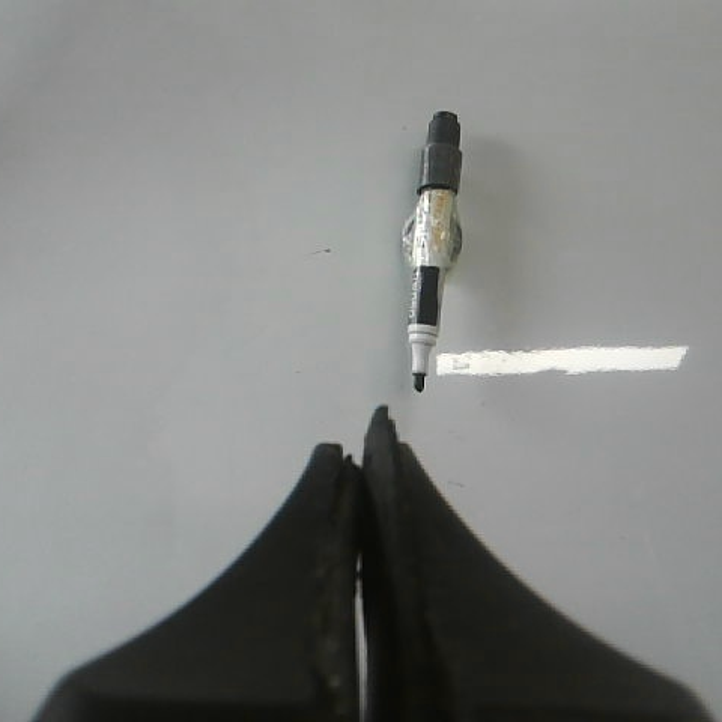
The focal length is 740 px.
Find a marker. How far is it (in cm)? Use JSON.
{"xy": [430, 263], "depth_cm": 34.2}
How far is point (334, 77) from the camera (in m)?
0.39
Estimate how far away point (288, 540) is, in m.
0.09
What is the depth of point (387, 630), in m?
0.09
